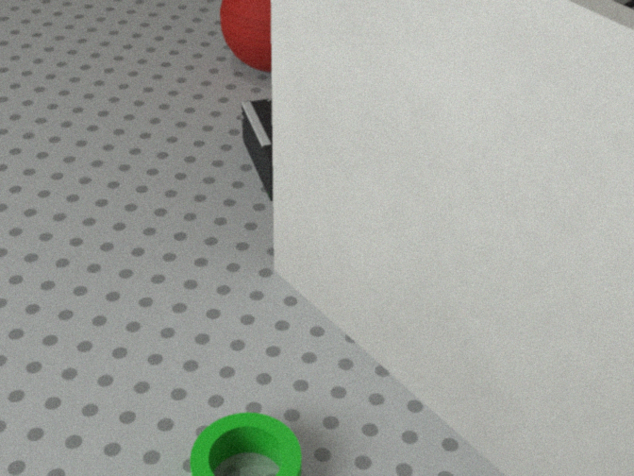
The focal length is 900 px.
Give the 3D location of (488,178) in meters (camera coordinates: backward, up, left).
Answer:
(-0.334, 0.022, -0.064)

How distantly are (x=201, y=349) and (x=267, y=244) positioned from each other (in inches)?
3.48

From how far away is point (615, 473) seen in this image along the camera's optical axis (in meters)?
0.344

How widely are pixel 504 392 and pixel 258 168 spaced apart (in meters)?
0.248

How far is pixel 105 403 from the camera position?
16.92 inches

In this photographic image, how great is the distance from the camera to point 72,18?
2.395 ft

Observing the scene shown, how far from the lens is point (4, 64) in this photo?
671mm

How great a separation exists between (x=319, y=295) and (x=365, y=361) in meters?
0.045

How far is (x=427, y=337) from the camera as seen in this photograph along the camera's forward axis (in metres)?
0.409

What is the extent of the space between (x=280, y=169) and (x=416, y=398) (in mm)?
131

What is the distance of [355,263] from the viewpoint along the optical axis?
0.433m

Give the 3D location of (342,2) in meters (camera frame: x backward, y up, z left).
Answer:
(-0.361, 0.094, -0.010)

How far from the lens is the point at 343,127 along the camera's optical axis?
39.5 centimetres

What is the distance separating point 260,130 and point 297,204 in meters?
0.117

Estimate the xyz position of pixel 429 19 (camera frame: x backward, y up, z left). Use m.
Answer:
(-0.325, 0.079, -0.041)

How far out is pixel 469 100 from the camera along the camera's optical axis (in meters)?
0.326

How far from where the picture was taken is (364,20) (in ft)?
1.163
